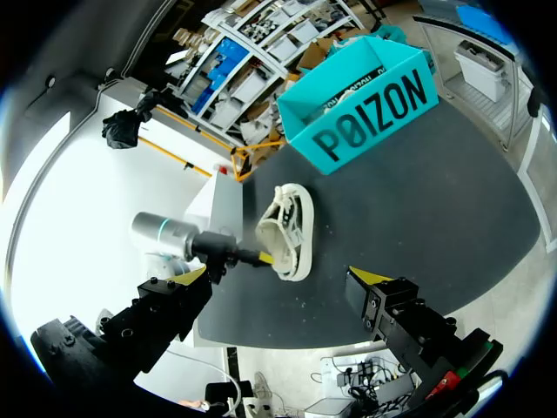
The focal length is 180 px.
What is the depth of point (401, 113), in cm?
31.7
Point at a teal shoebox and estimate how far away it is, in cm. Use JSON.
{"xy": [332, 128], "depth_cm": 36.3}
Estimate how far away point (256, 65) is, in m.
1.72
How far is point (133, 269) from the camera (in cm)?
117.1
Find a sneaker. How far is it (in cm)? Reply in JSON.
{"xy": [285, 226], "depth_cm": 39.5}
